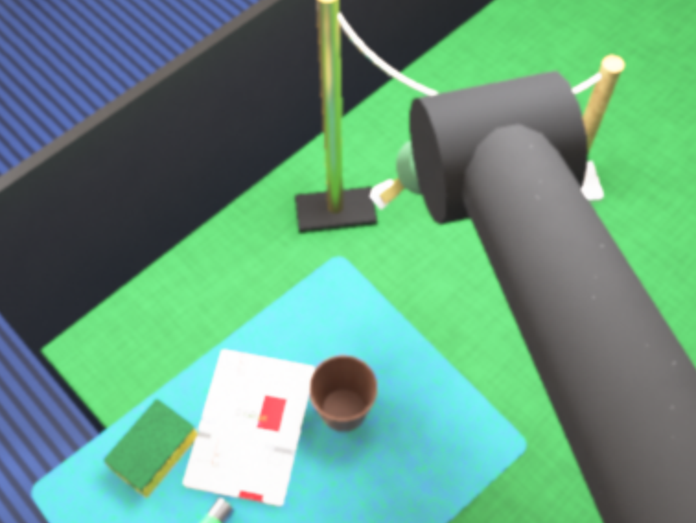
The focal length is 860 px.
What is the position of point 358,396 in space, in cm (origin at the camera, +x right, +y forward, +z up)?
(1.3, 111.4, -17.5)

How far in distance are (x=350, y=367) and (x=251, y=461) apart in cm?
16.9

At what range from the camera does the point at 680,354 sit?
47.2cm

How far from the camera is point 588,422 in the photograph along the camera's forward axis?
0.457 metres

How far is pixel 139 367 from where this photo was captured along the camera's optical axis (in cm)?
114.3

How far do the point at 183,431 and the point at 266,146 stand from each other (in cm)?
65.2

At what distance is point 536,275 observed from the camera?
0.536 meters

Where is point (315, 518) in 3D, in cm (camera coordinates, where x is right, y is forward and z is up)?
(-3.9, 104.3, -31.1)

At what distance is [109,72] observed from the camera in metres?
2.355

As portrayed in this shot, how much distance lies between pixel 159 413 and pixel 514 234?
64.0 cm

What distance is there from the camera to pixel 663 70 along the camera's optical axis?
138.5 cm

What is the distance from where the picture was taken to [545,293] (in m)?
0.523

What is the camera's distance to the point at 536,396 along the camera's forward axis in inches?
44.07
